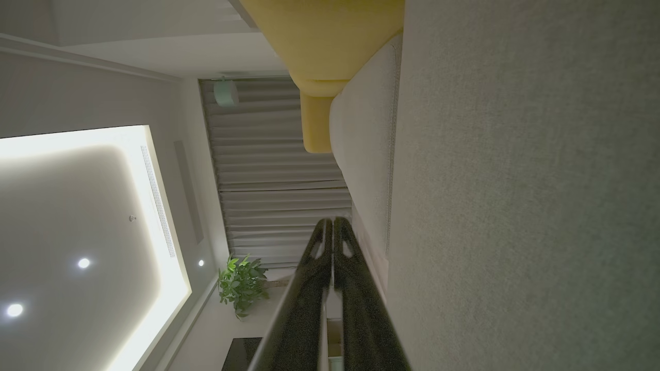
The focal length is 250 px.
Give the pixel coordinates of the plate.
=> Can't see any plate.
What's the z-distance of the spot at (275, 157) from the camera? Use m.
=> About 3.78 m.
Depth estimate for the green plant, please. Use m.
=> About 3.45 m.
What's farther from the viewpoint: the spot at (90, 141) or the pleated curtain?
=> The pleated curtain.
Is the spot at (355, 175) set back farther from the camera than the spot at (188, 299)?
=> Nope.
